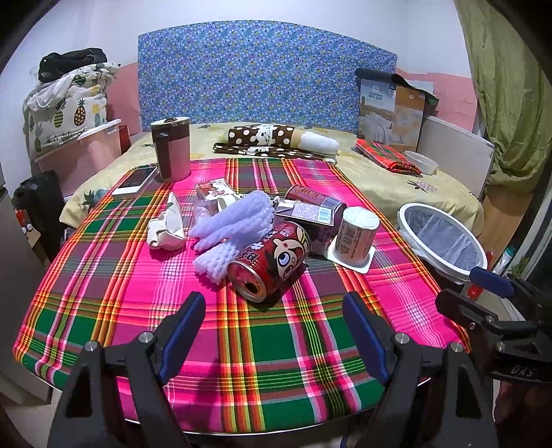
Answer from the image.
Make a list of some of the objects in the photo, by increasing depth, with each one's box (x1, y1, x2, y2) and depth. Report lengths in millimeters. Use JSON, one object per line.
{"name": "red plaid cloth", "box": [13, 158, 468, 433], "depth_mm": 158}
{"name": "red soda can", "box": [228, 221, 311, 303], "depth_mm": 181}
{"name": "white yogurt cup", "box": [334, 206, 380, 266], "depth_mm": 222}
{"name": "crumpled white paper", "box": [147, 192, 184, 250], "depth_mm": 225}
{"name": "cardboard box", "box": [274, 199, 338, 256], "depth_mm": 237}
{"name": "cardboard box", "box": [196, 178, 243, 215], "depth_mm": 302}
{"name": "white smartphone", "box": [112, 165, 158, 199], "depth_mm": 368}
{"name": "white trash can", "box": [397, 203, 487, 284], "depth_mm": 424}
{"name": "rolled polka dot blanket", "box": [214, 124, 339, 163], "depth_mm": 783}
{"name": "red plaid cloth", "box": [355, 139, 422, 175], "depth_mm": 905}
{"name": "white plastic bowl", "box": [403, 151, 438, 175], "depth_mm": 948}
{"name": "cardboard box", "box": [358, 79, 425, 153], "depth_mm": 983}

